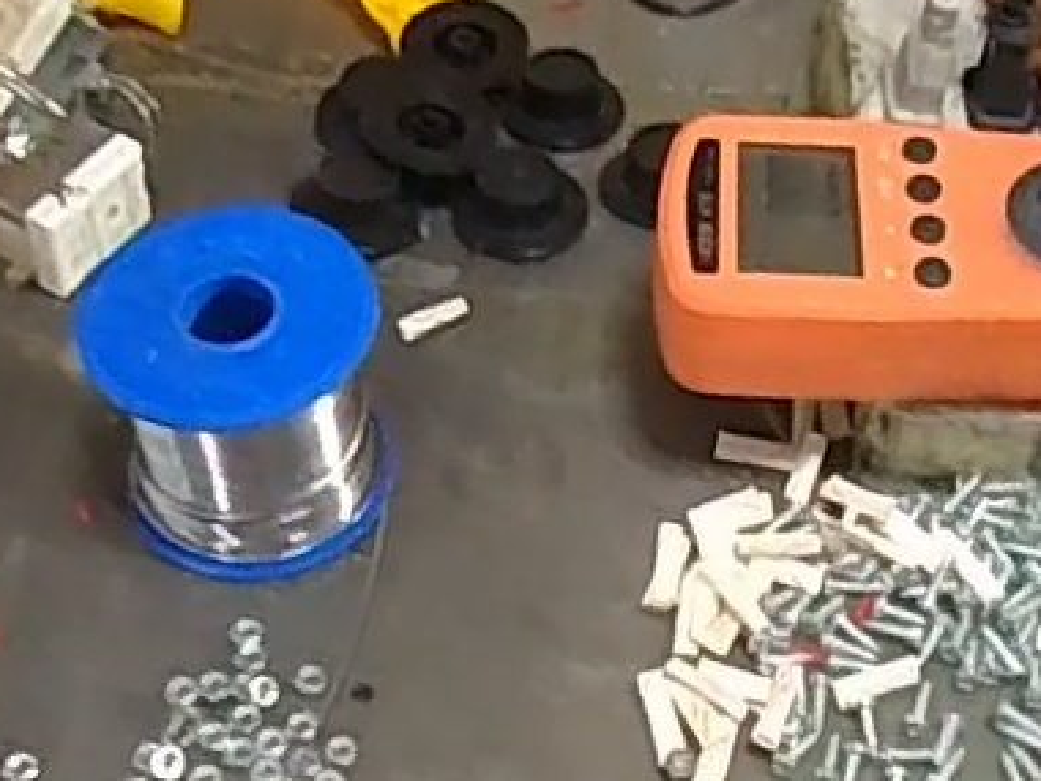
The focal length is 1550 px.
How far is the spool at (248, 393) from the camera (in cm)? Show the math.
Opposite edges: (227, 206), (227, 580)
Physical span ≈ 8.7 cm
Span in the image = 580 - 206 = 374 px
Distance from the camera = focal length · physical span / span in the image = 1550 · 8.7 / 374 = 36.1 cm
